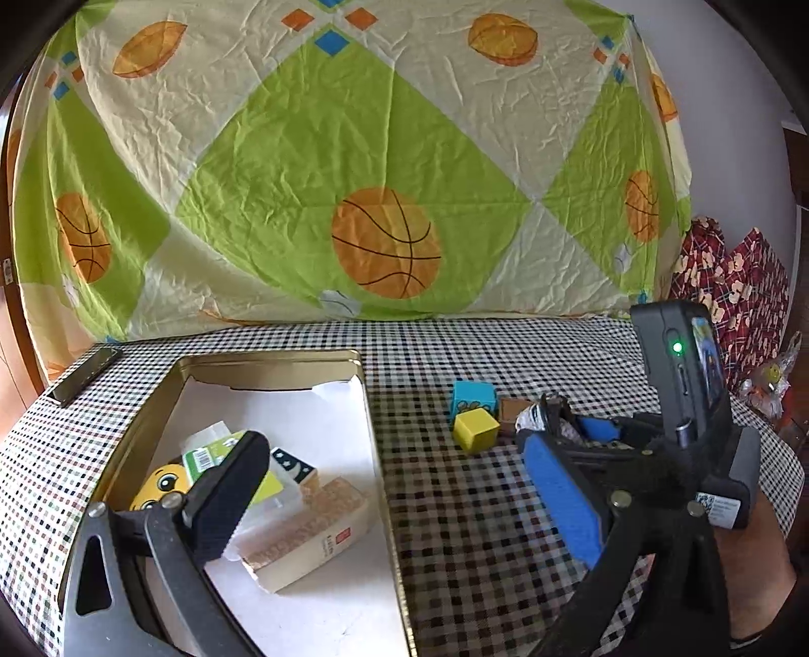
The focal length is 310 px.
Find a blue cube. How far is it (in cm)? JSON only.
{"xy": [470, 395], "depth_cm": 27.2}
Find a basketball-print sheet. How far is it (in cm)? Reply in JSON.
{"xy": [209, 165], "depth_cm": 30.0}
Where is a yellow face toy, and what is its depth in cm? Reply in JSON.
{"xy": [170, 477], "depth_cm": 15.2}
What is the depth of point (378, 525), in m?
0.177
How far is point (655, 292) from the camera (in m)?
0.546
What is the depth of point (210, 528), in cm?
6.4
